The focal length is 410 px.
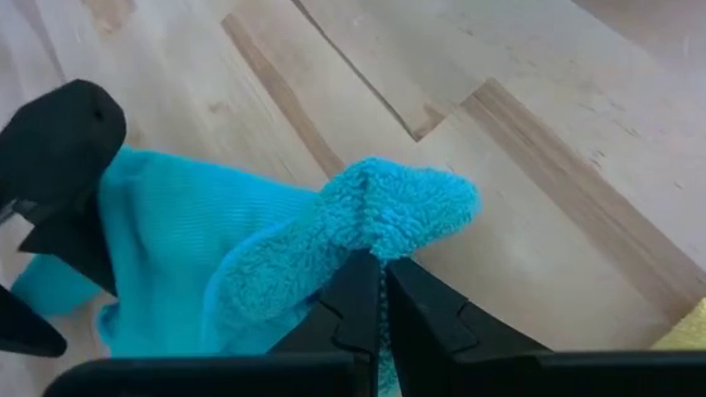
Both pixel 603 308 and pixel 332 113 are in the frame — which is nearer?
pixel 603 308

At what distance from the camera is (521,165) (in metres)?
0.169

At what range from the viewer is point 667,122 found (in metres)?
0.150

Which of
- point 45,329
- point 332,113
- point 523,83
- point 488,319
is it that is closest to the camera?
point 488,319

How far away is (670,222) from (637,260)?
0.057 ft

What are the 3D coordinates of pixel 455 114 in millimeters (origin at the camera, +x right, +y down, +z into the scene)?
(46, -38, 185)

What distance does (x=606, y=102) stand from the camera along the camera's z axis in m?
0.160

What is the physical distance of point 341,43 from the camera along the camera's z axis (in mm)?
219

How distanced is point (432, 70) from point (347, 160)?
0.193ft

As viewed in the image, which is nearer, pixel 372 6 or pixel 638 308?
pixel 638 308

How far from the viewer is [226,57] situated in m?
0.253

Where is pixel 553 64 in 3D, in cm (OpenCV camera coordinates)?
(8.4, -5.6, 17.1)

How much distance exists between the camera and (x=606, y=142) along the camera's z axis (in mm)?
158

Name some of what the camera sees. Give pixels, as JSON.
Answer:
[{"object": "teal towel", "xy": [385, 230]}]

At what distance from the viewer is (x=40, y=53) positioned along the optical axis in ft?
1.156

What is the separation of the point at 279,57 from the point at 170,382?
0.738 ft

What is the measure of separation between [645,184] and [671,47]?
0.178 ft

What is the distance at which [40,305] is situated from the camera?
9.83 inches
